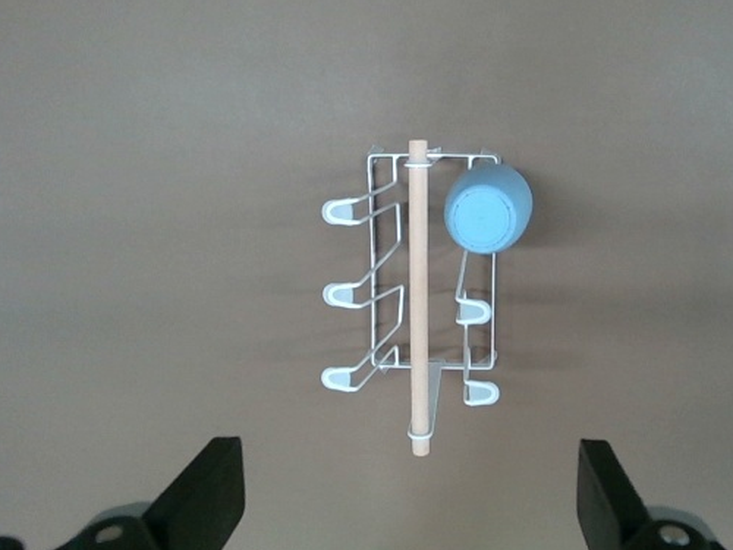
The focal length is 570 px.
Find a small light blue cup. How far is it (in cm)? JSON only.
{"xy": [488, 207], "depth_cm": 43.0}
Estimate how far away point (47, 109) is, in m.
0.591
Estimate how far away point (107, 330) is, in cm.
63.8
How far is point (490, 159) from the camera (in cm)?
57.5
